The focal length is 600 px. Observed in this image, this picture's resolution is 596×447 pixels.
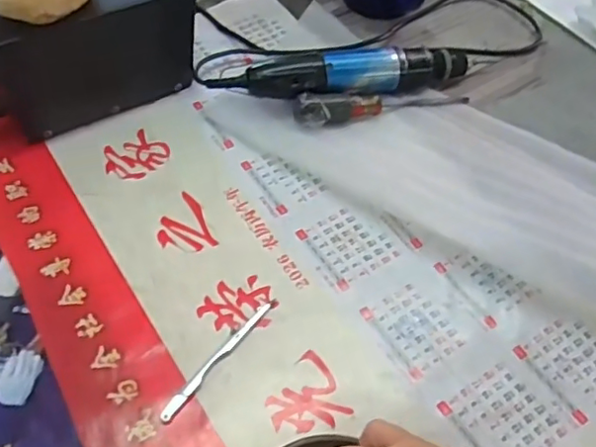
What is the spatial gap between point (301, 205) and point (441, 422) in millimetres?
195

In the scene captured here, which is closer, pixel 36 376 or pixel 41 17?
pixel 36 376

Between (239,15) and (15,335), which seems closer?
(15,335)

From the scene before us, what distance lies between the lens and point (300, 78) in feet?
1.69

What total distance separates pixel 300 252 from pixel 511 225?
16.7cm

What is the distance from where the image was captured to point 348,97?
1.731 feet

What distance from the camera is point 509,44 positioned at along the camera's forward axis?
0.63 metres

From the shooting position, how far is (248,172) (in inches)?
19.76

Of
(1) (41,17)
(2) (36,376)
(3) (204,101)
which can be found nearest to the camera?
(2) (36,376)

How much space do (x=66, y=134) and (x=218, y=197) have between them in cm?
14.4

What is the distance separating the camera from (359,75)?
0.53 metres

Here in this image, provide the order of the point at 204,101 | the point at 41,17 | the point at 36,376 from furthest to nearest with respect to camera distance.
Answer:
the point at 204,101 > the point at 41,17 > the point at 36,376

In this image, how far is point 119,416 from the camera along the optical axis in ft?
1.24

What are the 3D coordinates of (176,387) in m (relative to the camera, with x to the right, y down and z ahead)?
(-0.079, 0.106, 0.391)

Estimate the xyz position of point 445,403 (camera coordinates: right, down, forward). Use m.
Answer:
(0.096, 0.117, 0.393)

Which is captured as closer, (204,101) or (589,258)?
(589,258)

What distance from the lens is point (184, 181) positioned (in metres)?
0.49

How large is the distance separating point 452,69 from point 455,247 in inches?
7.65

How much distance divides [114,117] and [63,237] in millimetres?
127

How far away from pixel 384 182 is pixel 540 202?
0.12m

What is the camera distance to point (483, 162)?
1.694 feet

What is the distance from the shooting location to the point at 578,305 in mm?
439

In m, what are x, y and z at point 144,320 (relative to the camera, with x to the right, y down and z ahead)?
(-0.106, 0.067, 0.417)
